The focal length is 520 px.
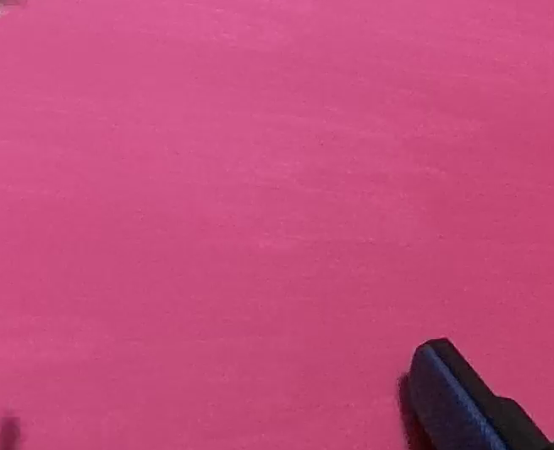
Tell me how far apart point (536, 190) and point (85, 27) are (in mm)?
239

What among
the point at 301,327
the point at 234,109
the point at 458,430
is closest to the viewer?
the point at 458,430

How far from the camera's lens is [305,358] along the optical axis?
5.55 inches

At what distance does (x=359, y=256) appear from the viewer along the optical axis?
15.7 cm

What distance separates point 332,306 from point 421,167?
0.195 feet

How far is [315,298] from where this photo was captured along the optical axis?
15.1 cm

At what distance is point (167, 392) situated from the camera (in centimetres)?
13.9

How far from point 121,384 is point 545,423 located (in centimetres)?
11.9

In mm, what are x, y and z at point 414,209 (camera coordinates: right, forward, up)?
(45, 165, 5)

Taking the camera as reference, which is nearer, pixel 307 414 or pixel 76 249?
pixel 307 414

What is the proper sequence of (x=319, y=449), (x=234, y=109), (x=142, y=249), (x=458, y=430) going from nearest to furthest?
(x=458, y=430) → (x=319, y=449) → (x=142, y=249) → (x=234, y=109)

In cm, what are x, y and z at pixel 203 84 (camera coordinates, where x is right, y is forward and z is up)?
(-3.1, 21.5, 6.0)

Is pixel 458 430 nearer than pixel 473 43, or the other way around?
pixel 458 430

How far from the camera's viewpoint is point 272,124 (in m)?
0.195

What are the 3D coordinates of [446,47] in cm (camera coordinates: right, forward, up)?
(7.6, 20.9, 7.5)

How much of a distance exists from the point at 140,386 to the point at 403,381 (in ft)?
0.240

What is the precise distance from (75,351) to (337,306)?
3.15 inches

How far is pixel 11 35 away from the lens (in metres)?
0.271

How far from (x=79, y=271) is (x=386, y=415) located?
108 mm

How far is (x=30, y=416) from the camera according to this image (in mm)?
136

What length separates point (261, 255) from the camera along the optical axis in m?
0.162

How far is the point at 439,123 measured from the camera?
185 mm
